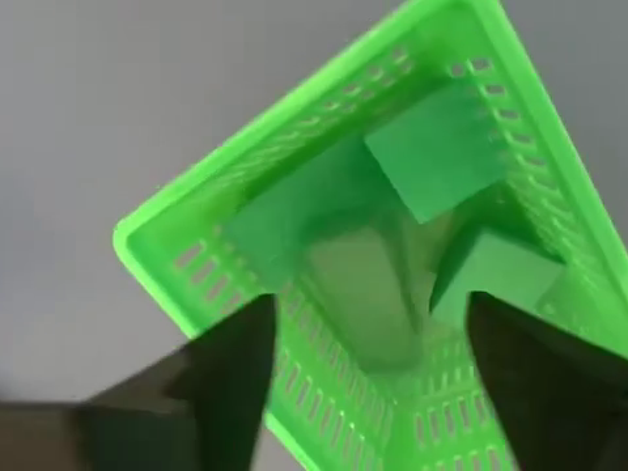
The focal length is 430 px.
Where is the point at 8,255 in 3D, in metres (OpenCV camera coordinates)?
(-0.142, 0.009, 0.201)

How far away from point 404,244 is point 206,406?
0.370ft

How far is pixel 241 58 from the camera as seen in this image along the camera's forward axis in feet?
0.494

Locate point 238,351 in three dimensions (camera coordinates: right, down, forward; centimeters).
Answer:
(-1.3, 2.0, 7.5)

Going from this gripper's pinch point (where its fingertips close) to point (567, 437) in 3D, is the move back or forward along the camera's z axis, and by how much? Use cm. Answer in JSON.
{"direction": "back", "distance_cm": 4.7}

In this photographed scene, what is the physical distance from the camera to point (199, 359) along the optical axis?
70mm

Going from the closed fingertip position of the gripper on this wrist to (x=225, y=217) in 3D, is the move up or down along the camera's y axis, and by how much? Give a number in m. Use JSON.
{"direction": "up", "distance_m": 0.026}

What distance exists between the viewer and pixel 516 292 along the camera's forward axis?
139mm

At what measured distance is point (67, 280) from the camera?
202mm

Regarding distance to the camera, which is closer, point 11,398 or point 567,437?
point 567,437

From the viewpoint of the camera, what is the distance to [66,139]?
6.79 inches

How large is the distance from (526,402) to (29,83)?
19.4 centimetres

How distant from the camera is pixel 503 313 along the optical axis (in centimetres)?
8.5

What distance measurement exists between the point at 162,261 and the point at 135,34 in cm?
8.5

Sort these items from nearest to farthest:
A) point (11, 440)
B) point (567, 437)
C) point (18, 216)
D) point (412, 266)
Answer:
point (11, 440), point (567, 437), point (412, 266), point (18, 216)

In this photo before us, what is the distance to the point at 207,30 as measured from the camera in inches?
5.85

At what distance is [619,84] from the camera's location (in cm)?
13.6

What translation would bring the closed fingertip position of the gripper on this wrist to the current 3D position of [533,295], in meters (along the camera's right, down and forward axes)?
(0.059, 0.000, 0.029)

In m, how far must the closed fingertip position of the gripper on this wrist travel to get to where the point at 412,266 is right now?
0.061

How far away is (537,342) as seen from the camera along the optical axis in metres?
0.071

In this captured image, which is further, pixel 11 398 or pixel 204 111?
pixel 11 398

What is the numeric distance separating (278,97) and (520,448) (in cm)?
13.0

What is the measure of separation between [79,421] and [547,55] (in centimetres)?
15.8

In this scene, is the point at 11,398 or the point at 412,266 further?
the point at 11,398

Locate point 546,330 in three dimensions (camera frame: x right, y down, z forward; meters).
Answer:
(0.043, 0.018, 0.076)

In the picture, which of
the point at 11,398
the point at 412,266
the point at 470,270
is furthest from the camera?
the point at 11,398

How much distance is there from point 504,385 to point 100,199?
6.64 inches
